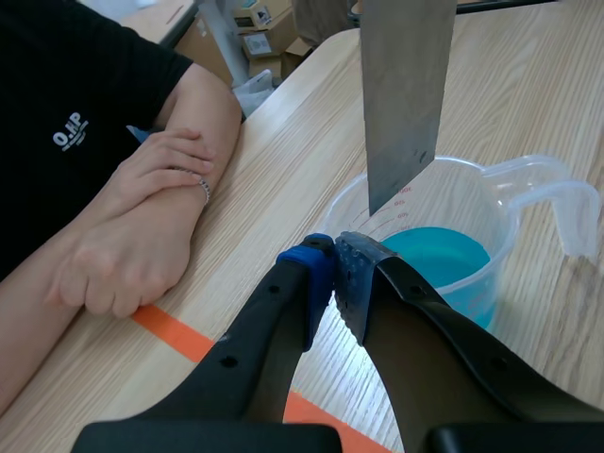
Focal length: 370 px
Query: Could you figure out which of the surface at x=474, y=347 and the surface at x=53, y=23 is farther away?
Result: The surface at x=53, y=23.
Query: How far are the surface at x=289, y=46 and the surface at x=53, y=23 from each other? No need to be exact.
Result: About 157 cm.
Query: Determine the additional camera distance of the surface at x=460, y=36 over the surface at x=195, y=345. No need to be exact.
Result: About 17 cm.
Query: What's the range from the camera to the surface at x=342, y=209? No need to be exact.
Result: About 21 cm.
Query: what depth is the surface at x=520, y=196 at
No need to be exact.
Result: About 17 cm.
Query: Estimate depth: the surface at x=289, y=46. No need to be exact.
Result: About 181 cm.
